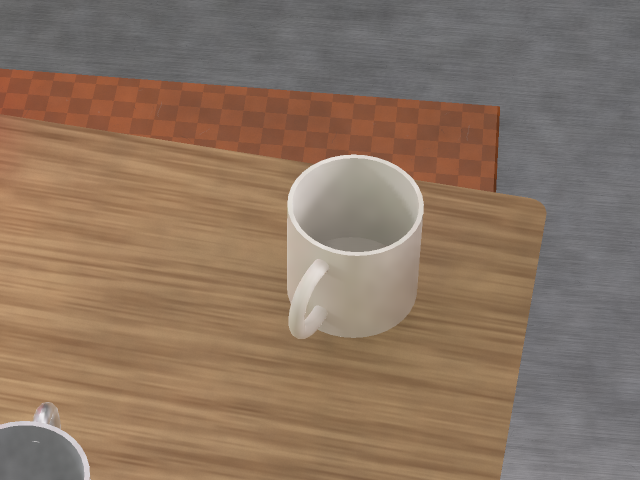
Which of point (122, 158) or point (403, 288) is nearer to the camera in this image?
point (403, 288)

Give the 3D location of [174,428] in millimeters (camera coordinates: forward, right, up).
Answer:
(1289, -90, -116)

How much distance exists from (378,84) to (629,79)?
33.5 centimetres

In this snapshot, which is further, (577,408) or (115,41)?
(115,41)

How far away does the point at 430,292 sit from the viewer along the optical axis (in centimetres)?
136.4

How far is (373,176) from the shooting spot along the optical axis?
134.2 centimetres

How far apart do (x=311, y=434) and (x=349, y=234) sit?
0.528 feet

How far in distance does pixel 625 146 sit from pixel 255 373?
145.8 centimetres

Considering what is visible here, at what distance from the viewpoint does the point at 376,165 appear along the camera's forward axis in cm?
133.3

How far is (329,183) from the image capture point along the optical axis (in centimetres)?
134.5

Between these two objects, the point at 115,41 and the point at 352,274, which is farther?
the point at 115,41

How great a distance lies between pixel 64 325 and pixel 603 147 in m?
1.462

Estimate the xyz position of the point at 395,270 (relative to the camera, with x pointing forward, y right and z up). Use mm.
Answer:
(1301, 47, -19)

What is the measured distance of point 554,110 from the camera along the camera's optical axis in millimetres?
2735

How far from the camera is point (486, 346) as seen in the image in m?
1.335

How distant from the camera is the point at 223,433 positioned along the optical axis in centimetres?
128.7

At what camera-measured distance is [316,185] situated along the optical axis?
133.9 cm
